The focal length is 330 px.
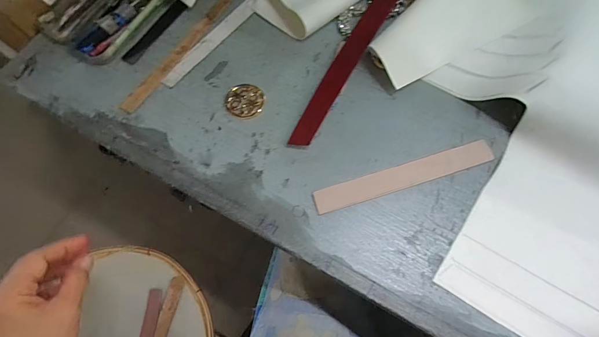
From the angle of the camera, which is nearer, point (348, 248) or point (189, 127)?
point (348, 248)

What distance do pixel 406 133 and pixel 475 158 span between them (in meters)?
0.075

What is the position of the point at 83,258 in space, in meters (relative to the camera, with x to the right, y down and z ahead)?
(-0.221, 0.092, 0.333)

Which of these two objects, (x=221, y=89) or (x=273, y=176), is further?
(x=221, y=89)

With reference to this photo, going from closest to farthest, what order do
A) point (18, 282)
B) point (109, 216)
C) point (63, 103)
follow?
point (18, 282) → point (63, 103) → point (109, 216)

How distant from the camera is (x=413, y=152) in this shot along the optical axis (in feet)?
1.164

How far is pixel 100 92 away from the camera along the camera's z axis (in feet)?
1.301

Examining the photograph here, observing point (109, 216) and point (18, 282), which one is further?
point (109, 216)

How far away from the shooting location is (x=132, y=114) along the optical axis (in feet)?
1.262

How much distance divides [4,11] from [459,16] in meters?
0.557

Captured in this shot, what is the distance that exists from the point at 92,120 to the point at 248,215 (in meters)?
0.224

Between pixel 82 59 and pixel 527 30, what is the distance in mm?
535

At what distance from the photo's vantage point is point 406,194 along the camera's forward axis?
336 mm

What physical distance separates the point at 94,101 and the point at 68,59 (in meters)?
0.082

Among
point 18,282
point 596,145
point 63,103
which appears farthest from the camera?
point 63,103

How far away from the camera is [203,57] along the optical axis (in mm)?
411

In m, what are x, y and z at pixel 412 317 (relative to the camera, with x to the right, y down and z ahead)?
(0.102, 0.135, 0.296)

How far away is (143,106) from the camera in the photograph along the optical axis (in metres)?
0.388

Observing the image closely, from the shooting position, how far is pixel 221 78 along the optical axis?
0.399 metres

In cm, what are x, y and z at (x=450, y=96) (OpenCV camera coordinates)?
(17.7, -8.3, 38.0)

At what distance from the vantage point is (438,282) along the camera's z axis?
1.003ft

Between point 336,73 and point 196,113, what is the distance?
0.562 feet

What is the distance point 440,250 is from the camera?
316 mm
